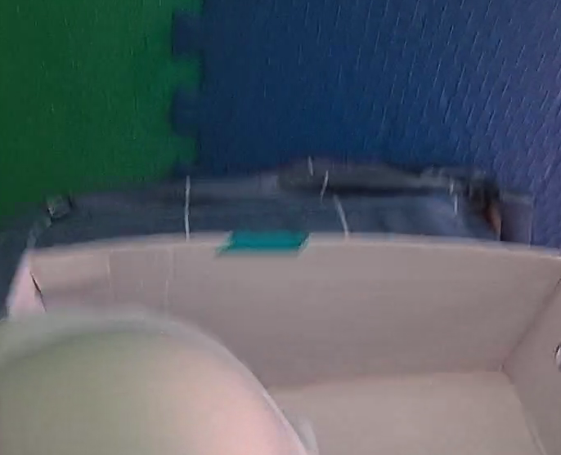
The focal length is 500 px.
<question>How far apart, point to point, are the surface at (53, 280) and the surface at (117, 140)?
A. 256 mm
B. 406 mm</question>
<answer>A</answer>
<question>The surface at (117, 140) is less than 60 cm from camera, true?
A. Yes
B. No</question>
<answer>A</answer>
